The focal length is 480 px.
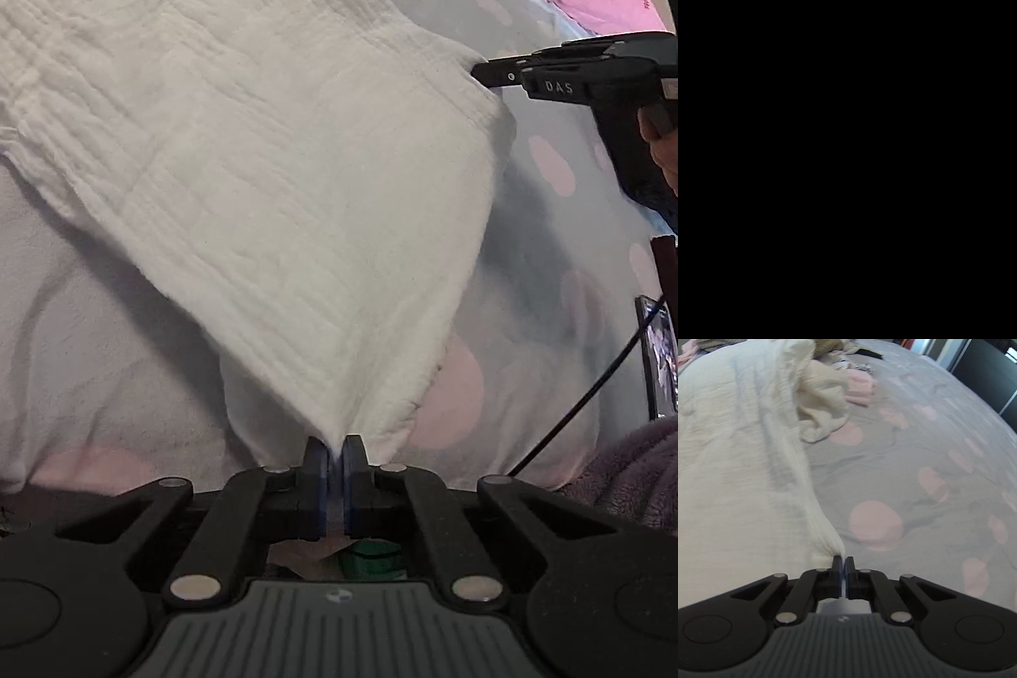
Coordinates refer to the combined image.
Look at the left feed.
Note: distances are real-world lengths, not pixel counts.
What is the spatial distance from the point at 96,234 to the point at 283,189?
0.264 feet

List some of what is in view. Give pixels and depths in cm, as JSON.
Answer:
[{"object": "white crinkled garment", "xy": [220, 162], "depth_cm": 19.0}]

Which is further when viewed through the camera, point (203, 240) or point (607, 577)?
point (203, 240)

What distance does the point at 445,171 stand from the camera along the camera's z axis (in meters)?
0.256

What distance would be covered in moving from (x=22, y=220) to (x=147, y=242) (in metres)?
0.069

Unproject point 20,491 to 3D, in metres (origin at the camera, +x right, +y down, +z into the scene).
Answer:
(-0.135, 0.065, 0.164)

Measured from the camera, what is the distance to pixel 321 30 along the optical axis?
24.3cm

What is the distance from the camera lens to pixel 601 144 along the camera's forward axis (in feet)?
1.754

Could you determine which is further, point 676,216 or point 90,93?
point 676,216

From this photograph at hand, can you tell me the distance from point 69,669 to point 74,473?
0.151m

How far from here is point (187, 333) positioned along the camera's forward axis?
201mm

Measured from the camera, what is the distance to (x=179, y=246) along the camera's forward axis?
17.1 cm

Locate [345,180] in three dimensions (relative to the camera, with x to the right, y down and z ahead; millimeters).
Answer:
(3, -75, 220)

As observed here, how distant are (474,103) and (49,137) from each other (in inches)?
9.82

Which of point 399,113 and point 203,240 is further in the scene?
point 399,113

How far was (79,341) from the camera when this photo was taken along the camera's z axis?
0.177 meters

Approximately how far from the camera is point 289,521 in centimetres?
9.6

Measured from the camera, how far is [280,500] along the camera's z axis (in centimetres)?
9.9
